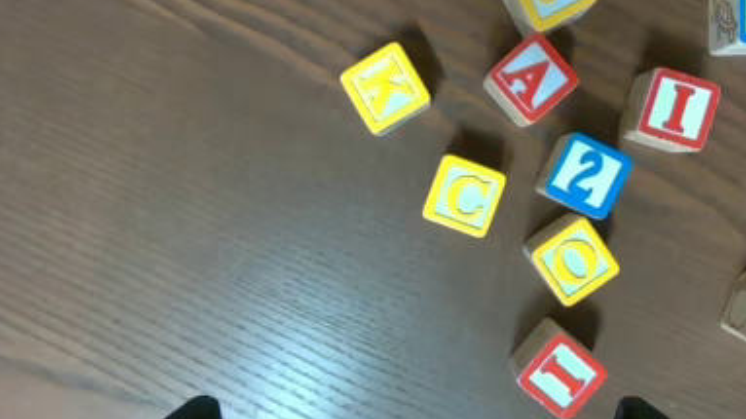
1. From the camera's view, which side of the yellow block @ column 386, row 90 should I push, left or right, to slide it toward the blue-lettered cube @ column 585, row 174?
left
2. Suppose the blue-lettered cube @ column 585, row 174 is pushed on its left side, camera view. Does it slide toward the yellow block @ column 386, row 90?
no
